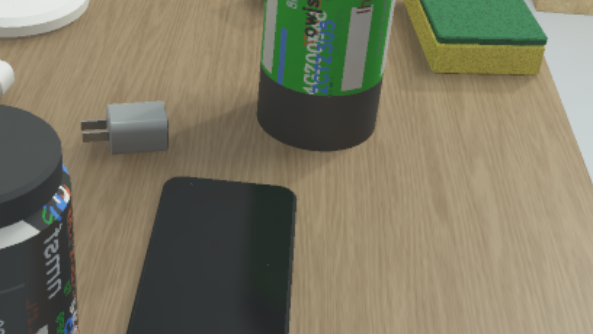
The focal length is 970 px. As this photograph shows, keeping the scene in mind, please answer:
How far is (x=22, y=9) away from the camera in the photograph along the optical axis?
2.236 ft

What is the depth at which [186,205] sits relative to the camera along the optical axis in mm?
533

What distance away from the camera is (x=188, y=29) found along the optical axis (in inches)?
28.08

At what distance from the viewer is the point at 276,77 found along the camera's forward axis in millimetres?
583

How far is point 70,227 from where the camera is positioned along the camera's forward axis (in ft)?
1.233

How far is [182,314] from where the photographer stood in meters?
0.466

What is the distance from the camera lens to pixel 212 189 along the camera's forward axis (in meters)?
0.547
